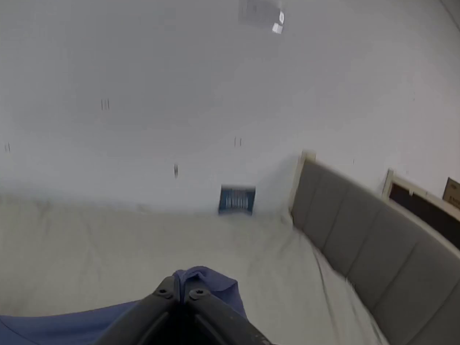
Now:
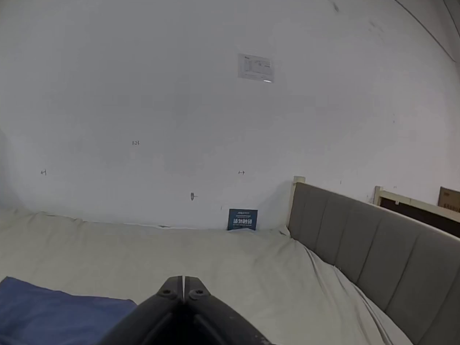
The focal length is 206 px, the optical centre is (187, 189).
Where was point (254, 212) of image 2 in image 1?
[252, 191]
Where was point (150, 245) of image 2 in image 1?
[121, 238]
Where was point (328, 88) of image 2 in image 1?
[346, 50]
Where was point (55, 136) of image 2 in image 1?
[17, 106]
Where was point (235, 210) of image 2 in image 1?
[229, 188]
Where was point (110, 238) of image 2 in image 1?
[76, 229]
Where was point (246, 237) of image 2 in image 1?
[241, 225]
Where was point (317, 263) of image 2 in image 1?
[326, 271]
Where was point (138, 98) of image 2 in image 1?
[109, 51]
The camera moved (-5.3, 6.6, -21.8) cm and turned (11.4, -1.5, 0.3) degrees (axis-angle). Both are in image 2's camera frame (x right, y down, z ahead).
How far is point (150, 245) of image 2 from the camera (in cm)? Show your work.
In image 1: (121, 238)
Lens distortion: small
Without the rotation = (121, 238) rotated by (-11.4, 1.5, -0.3) degrees = (123, 284)
Parallax in y = 284 - 245 = 39 px
Pixels from centre = 284 - 189 = 95 px
Depth = (focal length · move down - pixels from centre · move ahead) / parallax = (206 · 6.6 - 95 · (-21.8)) / 39 = (1359.6 - (-2071)) / 39 = 3430.6 / 39 = 88.0 cm
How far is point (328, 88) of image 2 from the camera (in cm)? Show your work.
In image 1: (346, 50)
Lens distortion: too large to triangulate
Depth ≈ 106.6 cm
